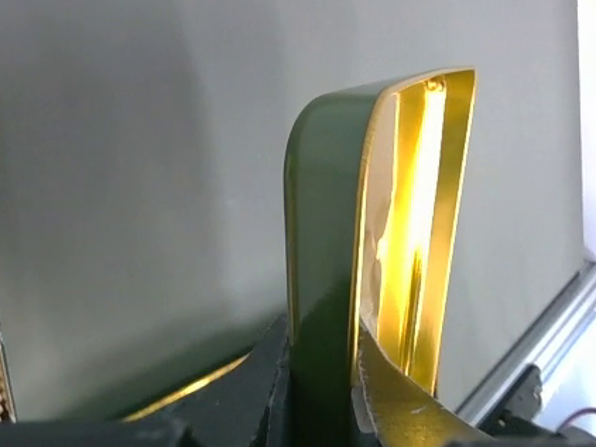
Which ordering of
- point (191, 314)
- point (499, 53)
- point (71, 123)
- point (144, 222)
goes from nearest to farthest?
point (71, 123)
point (144, 222)
point (191, 314)
point (499, 53)

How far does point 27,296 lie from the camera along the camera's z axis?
25.2cm

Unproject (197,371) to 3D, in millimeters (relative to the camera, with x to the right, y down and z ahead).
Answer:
(-59, 86, 320)

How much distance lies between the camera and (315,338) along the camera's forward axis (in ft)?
0.337

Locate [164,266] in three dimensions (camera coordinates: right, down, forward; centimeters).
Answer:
(-7.1, 2.3, 29.6)

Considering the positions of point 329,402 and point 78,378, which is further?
point 78,378

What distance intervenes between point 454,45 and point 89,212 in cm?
31.3

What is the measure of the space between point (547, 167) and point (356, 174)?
22.03 inches

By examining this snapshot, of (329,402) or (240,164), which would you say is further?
(240,164)

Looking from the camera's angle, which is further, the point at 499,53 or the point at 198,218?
the point at 499,53

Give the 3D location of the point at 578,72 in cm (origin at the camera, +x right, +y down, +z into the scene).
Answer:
(31.4, -16.8, 61.4)

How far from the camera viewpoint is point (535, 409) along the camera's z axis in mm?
642

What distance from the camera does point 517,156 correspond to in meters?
0.539

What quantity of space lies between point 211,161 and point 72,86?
0.264 feet

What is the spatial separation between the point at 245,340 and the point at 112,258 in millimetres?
103

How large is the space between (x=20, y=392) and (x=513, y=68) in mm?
468

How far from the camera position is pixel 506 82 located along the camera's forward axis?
1.650 feet

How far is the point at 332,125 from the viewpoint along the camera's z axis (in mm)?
102

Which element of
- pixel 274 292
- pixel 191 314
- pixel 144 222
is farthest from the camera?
pixel 274 292

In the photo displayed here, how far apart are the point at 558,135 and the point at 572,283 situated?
8.64 inches

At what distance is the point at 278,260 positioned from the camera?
0.350 meters

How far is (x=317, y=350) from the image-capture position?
10.3 centimetres

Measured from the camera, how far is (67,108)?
25.2cm
